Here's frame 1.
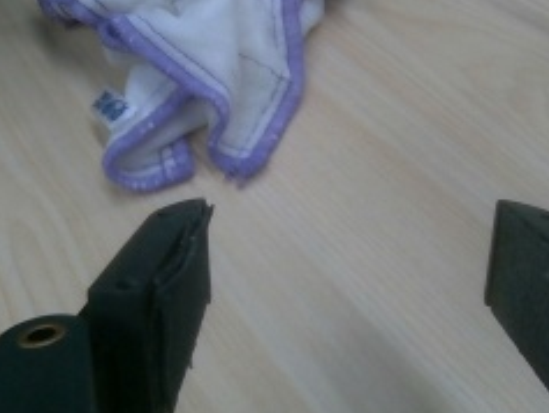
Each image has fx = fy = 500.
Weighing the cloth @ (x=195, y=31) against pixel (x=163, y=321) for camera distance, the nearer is pixel (x=163, y=321).
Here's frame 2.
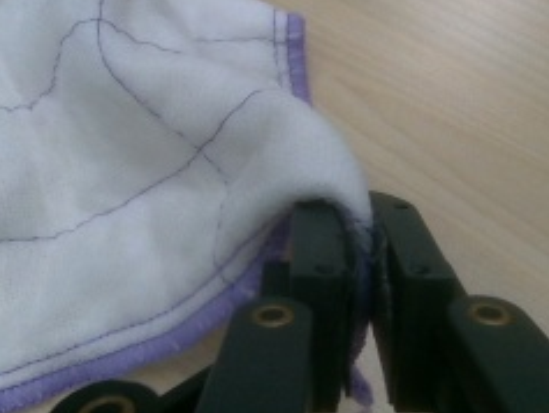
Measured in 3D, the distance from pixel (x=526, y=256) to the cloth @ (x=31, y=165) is 163 mm.
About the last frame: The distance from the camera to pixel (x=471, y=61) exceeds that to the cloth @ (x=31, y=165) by 29 mm.
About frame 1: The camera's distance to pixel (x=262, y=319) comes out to 152 mm.
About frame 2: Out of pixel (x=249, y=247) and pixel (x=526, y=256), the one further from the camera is pixel (x=526, y=256).
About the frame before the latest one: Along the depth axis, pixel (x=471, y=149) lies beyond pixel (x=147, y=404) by 109 mm.
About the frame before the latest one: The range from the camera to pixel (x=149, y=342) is 70 mm.
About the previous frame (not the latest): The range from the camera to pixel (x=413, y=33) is 219 mm.
